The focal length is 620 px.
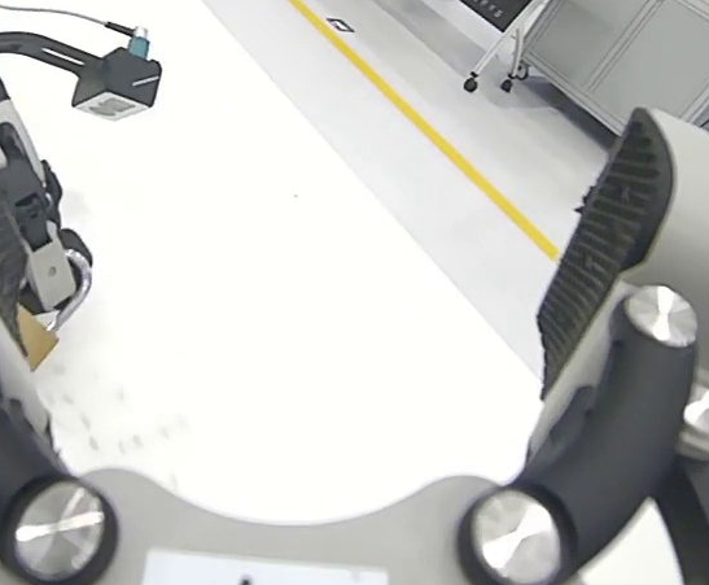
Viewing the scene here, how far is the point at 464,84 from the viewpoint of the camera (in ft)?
9.655

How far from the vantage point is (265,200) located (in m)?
0.567

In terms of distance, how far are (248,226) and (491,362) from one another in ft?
0.764

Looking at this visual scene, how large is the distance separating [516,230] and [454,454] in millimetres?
1850

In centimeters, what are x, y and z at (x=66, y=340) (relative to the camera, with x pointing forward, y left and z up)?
(39.0, 17.8, -3.3)

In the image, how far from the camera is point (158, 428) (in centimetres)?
38.7

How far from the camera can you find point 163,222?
49.0 centimetres

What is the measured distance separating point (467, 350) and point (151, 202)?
0.292 metres

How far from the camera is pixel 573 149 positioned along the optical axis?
298.1 cm

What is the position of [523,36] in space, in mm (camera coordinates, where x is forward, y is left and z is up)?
(2985, -881, 1253)

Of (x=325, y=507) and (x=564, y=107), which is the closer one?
(x=325, y=507)

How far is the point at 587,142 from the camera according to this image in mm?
3123

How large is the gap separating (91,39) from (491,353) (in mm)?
504

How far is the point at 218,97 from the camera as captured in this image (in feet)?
2.091

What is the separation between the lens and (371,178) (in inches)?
81.24

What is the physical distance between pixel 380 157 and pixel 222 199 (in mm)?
1699

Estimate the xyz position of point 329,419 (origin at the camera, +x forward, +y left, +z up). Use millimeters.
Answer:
(455, 14, -82)

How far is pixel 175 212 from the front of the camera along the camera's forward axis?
1.654 ft

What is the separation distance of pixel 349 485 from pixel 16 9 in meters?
0.554
